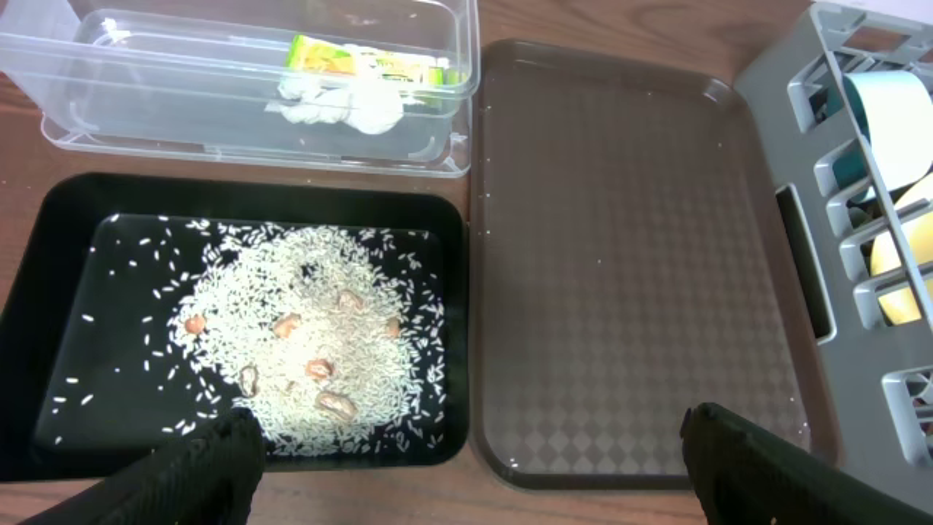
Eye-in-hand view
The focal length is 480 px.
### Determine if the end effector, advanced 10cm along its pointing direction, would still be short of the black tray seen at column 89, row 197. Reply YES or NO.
YES

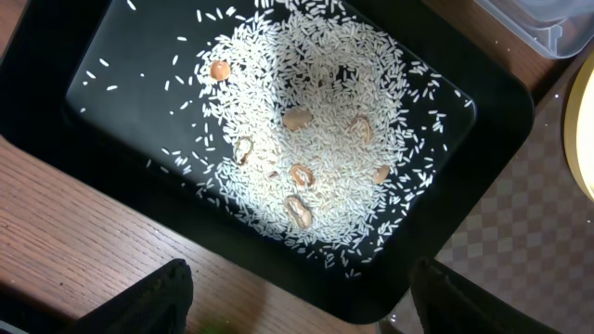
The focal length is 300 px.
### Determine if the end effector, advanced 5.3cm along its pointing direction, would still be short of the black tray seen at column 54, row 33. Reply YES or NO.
YES

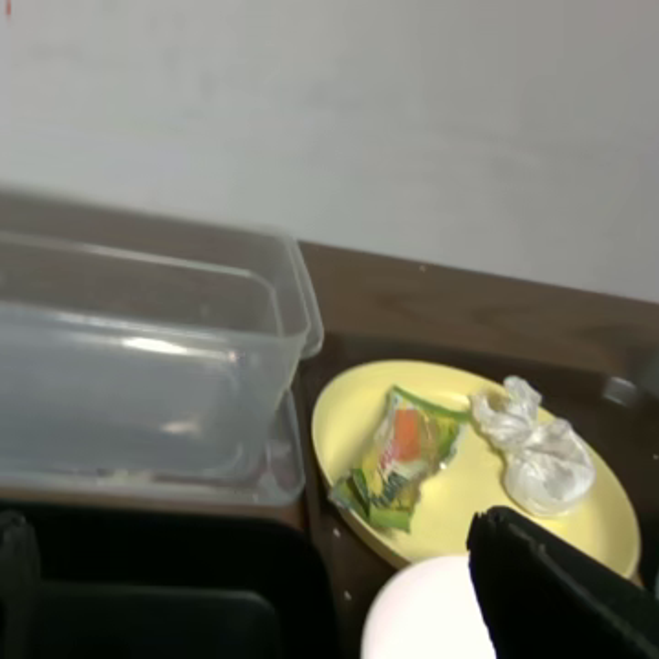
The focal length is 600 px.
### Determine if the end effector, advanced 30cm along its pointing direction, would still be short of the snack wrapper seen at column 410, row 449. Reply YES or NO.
NO

